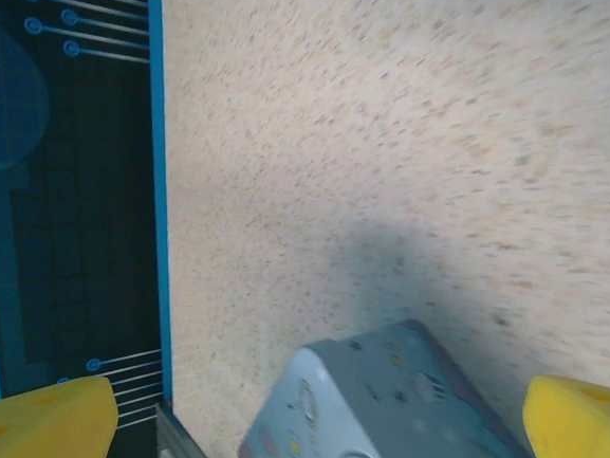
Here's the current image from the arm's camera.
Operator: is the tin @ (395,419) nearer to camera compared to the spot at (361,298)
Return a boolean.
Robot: True
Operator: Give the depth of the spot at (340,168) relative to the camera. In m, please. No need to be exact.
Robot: 0.27 metres
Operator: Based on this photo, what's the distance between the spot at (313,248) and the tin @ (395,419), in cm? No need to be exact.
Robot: 15 centimetres
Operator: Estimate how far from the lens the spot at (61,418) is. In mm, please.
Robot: 76 millimetres
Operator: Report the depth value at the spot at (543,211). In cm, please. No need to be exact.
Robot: 17 centimetres
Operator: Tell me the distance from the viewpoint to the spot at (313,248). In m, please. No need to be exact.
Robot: 0.30 metres
